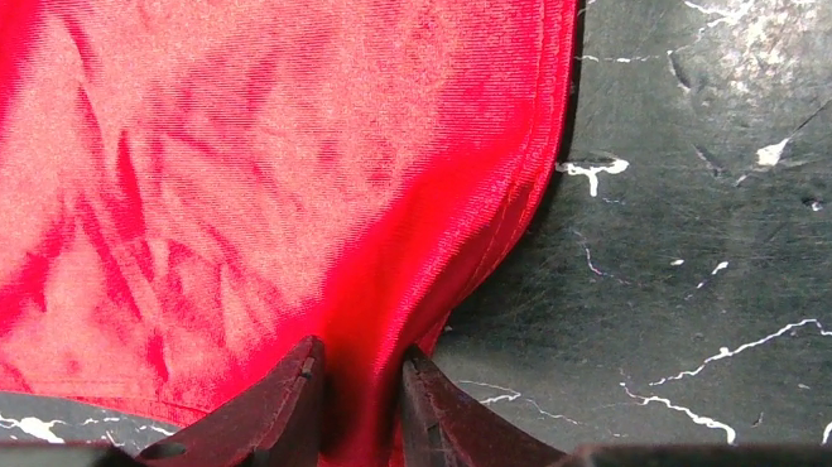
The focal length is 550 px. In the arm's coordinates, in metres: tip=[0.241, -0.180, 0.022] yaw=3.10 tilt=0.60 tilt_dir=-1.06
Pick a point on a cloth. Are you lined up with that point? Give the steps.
Cloth: at (186, 169)
Going straight down, the gripper lands at: (358, 350)
Gap right in the picture ≈ -0.054 m
Gap up in the picture ≈ 0.046 m
Picture right, in the arm's axes = (cos(yaw), sin(yaw)) = (cos(3.10), sin(3.10)) = (-0.999, 0.042)
Picture up, in the arm's axes = (-sin(yaw), cos(yaw)) = (-0.042, -0.999)
Move = gap right · picture right + gap up · picture up = -0.054 · (-0.999, 0.042) + 0.046 · (-0.042, -0.999) = (0.052, -0.048) m
New position = tip + move = (0.241, -0.180) + (0.052, -0.048) = (0.293, -0.228) m
Length of the move = √(0.052² + (-0.048)²) = 0.071 m
Lined up (within 0.02 m)? 0.071 ≥ 0.02, so no
